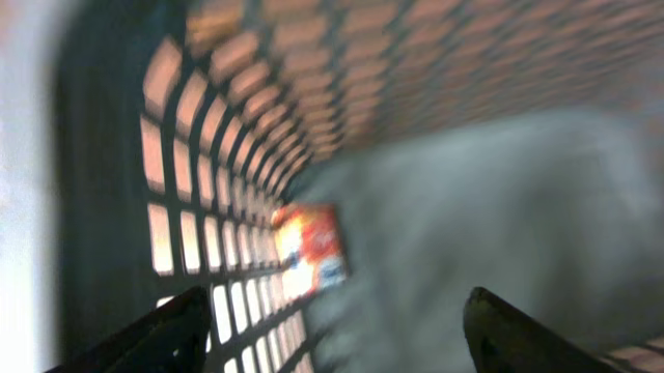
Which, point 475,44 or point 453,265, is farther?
point 453,265

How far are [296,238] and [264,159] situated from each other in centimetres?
8.0

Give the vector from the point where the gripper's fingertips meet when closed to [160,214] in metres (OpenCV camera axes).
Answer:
(-0.071, -0.022, 0.044)

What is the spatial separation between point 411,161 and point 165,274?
9.97 inches

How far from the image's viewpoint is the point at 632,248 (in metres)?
0.319

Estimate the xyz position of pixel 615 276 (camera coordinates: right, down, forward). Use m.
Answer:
(0.265, 0.084, 0.314)

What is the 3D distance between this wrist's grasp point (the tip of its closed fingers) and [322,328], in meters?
0.231

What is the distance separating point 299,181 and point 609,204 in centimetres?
30.4

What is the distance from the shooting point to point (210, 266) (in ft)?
0.561

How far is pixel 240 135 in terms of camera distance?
0.211 meters

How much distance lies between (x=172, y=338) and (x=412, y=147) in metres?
0.292

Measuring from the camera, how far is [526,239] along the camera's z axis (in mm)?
321

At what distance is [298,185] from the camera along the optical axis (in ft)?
1.079

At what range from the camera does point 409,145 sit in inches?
13.14

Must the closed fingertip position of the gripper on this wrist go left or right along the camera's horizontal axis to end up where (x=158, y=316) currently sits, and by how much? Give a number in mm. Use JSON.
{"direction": "left", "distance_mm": 38}

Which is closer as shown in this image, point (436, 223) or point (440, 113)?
point (440, 113)

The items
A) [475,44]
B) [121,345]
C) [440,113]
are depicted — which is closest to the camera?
[121,345]

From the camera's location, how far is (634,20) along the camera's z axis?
0.719 feet

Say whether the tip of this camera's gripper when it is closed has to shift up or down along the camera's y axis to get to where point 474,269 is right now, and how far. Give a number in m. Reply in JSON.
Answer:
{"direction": "down", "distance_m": 0.045}

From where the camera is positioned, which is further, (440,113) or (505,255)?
(505,255)

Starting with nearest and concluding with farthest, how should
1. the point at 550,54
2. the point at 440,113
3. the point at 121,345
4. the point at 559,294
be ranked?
the point at 121,345
the point at 550,54
the point at 440,113
the point at 559,294

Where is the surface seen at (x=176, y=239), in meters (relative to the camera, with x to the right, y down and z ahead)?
(-0.069, 0.023, 0.148)

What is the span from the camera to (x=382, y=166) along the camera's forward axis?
0.333 m

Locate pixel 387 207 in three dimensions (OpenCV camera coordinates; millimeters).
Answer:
(51, 20, 327)

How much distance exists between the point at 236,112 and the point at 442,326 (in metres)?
0.258

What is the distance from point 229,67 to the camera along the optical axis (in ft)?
0.562

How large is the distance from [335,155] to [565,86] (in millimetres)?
215
